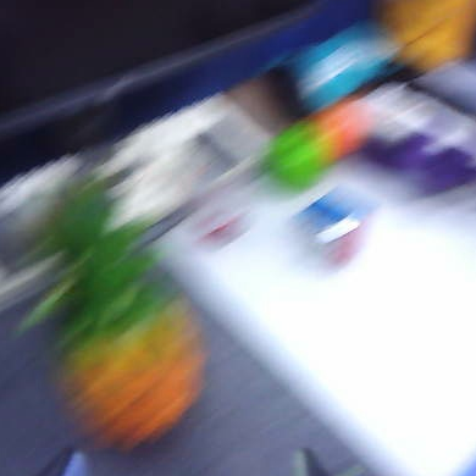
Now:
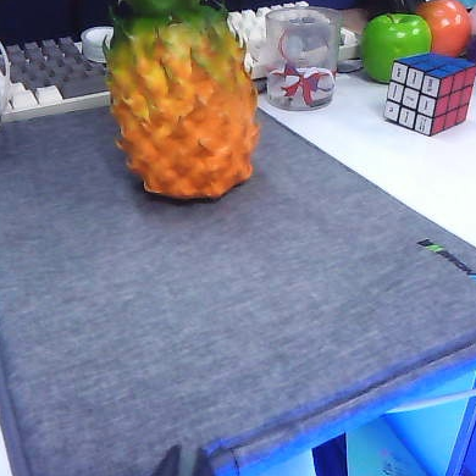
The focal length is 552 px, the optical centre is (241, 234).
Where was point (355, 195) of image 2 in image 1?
[288, 396]
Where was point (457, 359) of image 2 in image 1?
out of view
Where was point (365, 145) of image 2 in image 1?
[285, 295]
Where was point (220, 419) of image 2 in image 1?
out of view
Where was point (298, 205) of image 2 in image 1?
[244, 419]
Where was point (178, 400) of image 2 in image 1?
out of view
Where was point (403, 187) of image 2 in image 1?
[322, 354]
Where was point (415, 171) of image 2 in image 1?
[329, 329]
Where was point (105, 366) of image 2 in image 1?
out of view
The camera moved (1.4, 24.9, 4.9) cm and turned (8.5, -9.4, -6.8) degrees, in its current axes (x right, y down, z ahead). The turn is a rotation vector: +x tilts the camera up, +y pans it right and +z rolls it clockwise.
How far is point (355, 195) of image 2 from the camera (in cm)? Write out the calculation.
In image 1: (288, 396)
Lens distortion: small
With the camera's turn undone = (288, 396) rotated by (-8.5, 9.4, 6.8) degrees = (360, 506)
Parallax in y = 506 − 195 = 311 px
Pixels from centre = 506 − 234 = 272 px
Depth = (focal length × move down − pixels from centre × move ahead) ÷ parallax = (552 × 24.9 − 272 × 4.9) ÷ 311 = (13744.8 − 1332.8) ÷ 311 = 12412 ÷ 311 = 39.9 cm
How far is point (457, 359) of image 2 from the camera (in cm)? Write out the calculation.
In image 1: out of view, so can't triangulate
Estimated depth ≈ 26.3 cm
